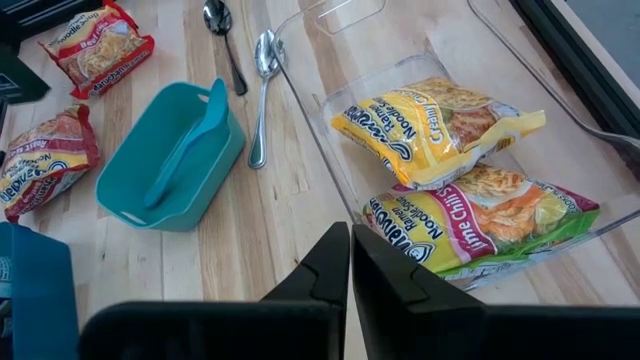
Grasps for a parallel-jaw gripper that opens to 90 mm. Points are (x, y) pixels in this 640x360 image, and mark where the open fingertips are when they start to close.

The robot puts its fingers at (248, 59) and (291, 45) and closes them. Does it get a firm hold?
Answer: Yes

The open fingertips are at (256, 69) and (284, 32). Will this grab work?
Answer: No

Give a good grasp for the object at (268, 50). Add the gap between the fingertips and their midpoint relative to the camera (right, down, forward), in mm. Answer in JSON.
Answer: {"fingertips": [[251, 59], [290, 51]], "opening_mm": 53, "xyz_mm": [-63, -160, 414]}

